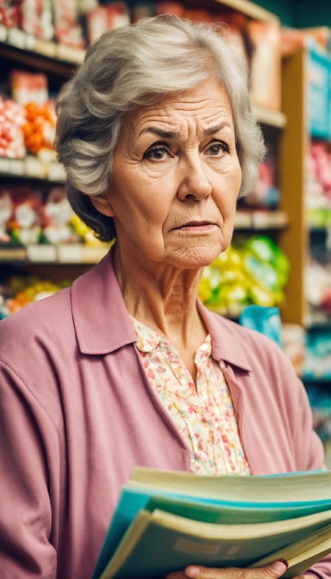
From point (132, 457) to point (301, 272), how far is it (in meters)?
2.59

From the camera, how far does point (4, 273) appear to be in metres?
2.39

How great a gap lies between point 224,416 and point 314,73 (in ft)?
9.31

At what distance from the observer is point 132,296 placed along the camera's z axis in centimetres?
142

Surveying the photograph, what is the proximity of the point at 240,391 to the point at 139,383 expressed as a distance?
0.30 metres

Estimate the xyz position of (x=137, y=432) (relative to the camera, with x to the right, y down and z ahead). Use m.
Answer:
(-0.05, 0.28, 1.21)

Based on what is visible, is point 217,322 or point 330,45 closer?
point 217,322

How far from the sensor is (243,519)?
90 cm

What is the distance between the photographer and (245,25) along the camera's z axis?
338 centimetres

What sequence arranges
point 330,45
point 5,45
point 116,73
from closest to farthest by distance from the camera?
point 116,73 < point 5,45 < point 330,45

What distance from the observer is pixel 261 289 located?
3.34 meters

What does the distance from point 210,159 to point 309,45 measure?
2577mm

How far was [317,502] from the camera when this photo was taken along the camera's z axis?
0.96 meters

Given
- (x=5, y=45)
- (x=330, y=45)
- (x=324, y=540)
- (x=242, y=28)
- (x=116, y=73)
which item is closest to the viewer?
(x=324, y=540)

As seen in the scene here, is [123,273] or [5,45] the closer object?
[123,273]

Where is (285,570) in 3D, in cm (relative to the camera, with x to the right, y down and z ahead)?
(21, 49, 106)

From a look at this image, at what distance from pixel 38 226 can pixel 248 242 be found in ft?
4.83

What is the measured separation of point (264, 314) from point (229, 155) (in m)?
0.81

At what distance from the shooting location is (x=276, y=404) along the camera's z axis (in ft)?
5.17

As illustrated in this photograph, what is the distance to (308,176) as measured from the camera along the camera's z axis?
3752 mm

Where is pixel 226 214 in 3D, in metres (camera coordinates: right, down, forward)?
(0.14, -0.17, 1.37)

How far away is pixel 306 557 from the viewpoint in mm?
1058

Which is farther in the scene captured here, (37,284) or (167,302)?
(37,284)
